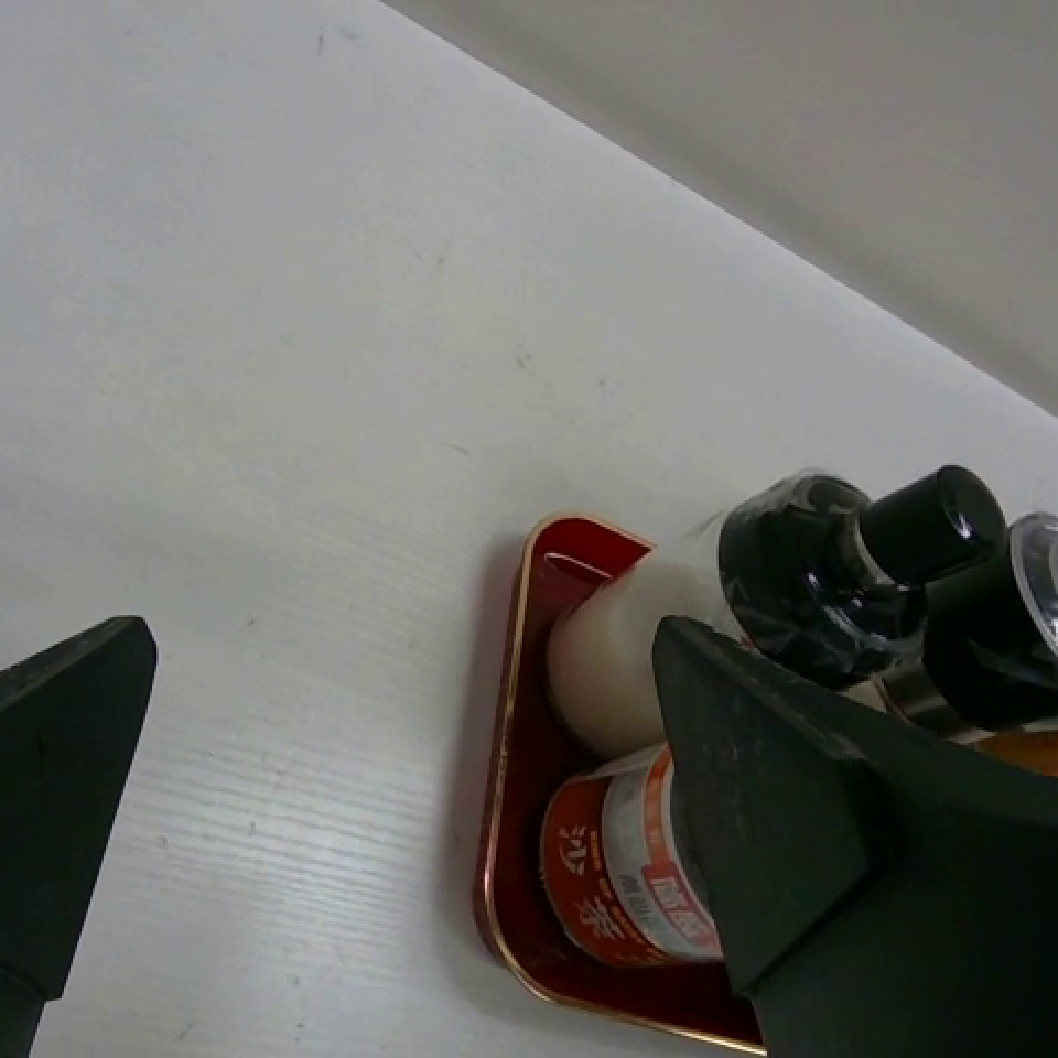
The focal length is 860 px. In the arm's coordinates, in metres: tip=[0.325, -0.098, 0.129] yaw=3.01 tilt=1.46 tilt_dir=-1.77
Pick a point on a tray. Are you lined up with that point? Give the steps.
Tray: at (571, 552)
Going straight down, the gripper lands at: (207, 801)
Offset right in the picture ≈ 0.122 m
Offset up in the picture ≈ 0.105 m
Picture right, in the arm's axes = (cos(yaw), sin(yaw)) = (cos(3.01), sin(3.01)) = (-0.991, 0.131)
Picture up, in the arm's axes = (-sin(yaw), cos(yaw)) = (-0.131, -0.991)
Move = offset right × picture right + offset up × picture up = 0.122 × (-0.991, 0.131) + 0.105 × (-0.131, -0.991) = (-0.135, -0.088) m
Goal = tip + move = (0.325, -0.098) + (-0.135, -0.088) = (0.190, -0.186) m
Length of the move = √((-0.135)² + (-0.088)²) = 0.161 m
Lined up (within 0.02 m)? 0.161 ≥ 0.02, so no
